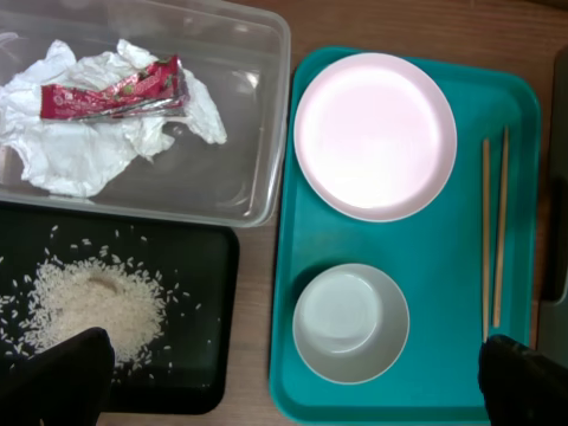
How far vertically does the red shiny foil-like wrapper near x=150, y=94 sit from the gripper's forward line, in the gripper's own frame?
Up by 1.5 cm.
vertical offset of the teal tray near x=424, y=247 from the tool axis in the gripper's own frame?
Down by 16.1 cm.
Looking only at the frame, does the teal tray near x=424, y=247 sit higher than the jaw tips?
Yes.
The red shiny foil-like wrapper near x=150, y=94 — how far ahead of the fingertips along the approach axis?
30.4 cm.
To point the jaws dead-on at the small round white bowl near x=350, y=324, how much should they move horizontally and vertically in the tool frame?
Right by 5.8 cm, down by 22.8 cm.
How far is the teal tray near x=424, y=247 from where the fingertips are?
38.4 cm.
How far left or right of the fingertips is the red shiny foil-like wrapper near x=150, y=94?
Left by 14.0 cm.
